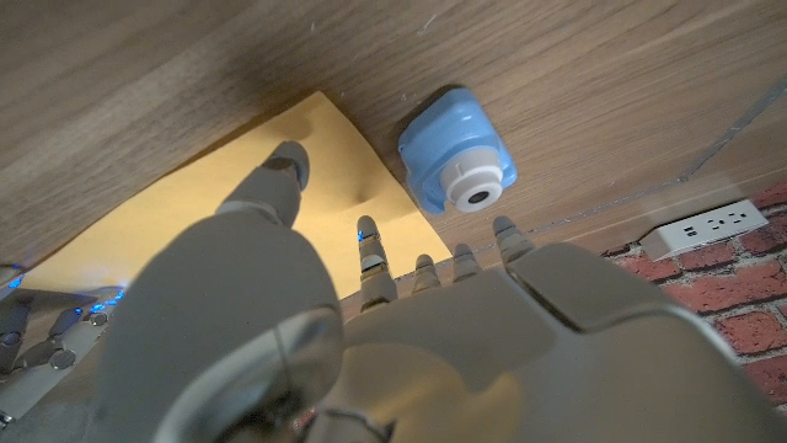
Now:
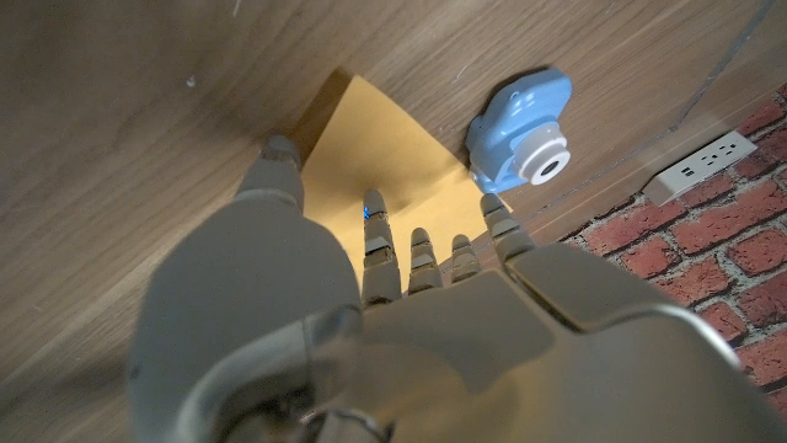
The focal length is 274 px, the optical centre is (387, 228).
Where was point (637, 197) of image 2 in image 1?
[633, 247]
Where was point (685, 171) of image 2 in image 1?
[688, 230]
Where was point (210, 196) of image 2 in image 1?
[87, 101]
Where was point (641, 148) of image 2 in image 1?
[645, 192]
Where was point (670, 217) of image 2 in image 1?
[663, 275]
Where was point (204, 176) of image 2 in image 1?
[70, 69]
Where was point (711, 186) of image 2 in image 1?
[712, 252]
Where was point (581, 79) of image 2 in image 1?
[584, 82]
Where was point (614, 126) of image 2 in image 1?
[618, 156]
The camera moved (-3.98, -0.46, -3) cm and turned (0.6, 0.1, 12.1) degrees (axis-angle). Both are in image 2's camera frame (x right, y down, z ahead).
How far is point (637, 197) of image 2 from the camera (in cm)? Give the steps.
Same point in image 1: (633, 247)
Lens distortion: small
Corrected for the turn = (633, 247) rotated by (-0.6, -0.1, -12.1) degrees = (631, 198)
Shift in x = 631 - 637 = -6 px, too small to triangulate
Estimated depth ~ 58.2 cm
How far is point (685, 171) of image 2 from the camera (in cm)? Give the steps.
Same point in image 1: (688, 230)
Lens distortion: small
Corrected for the turn = (688, 230) rotated by (-0.6, -0.1, -12.1) degrees = (681, 170)
Shift in x = 681 - 685 = -4 px, too small to triangulate
Estimated depth ~ 49.7 cm
